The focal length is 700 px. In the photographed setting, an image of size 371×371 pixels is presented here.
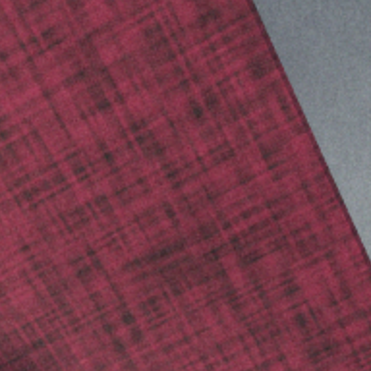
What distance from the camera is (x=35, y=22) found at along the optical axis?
19.3 centimetres

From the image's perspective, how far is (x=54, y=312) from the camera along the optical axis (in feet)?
0.72

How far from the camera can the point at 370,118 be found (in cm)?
94.2

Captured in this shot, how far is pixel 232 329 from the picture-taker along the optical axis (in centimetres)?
23.0

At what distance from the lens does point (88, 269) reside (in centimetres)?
21.6
